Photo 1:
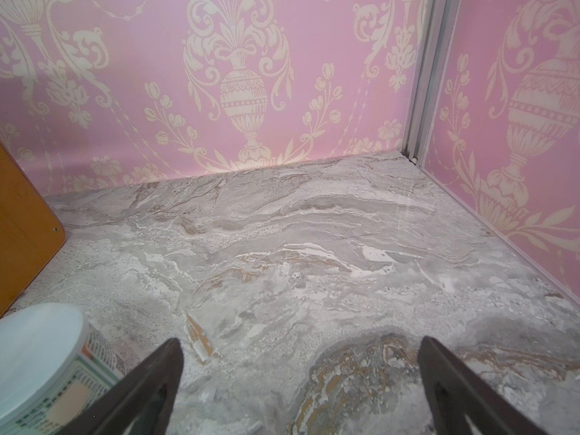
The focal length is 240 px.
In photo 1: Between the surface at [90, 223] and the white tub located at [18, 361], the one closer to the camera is the white tub located at [18, 361].
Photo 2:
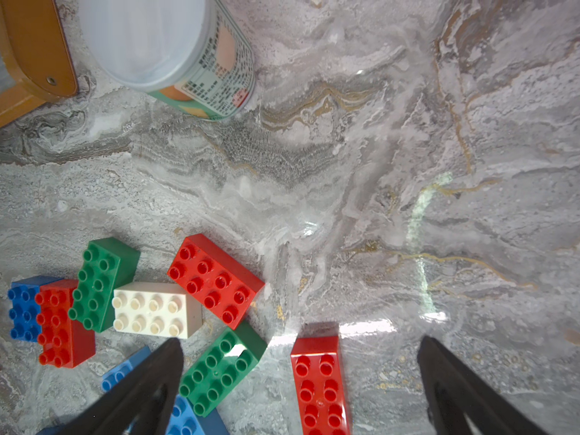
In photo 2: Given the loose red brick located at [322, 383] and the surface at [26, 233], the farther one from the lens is the surface at [26, 233].
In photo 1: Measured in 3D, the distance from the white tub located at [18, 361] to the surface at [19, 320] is 3.0 cm.
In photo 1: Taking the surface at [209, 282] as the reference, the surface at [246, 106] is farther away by 16.7 cm.
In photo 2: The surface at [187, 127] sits 19.3 cm from the camera.
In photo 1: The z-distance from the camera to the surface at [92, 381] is 15.3 cm.
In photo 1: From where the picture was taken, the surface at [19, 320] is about 15.5 cm away.
